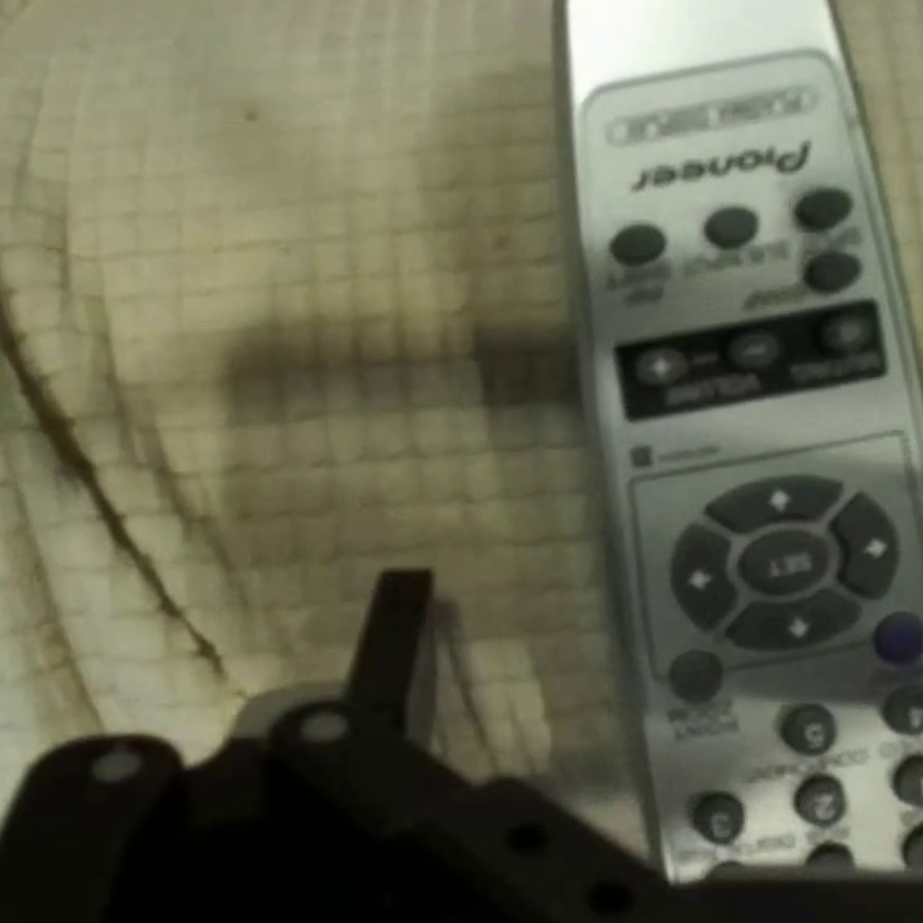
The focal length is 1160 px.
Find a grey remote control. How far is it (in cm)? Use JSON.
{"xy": [748, 439], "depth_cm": 15.2}
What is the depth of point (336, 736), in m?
0.113
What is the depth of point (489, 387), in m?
0.170
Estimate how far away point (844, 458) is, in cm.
15.2
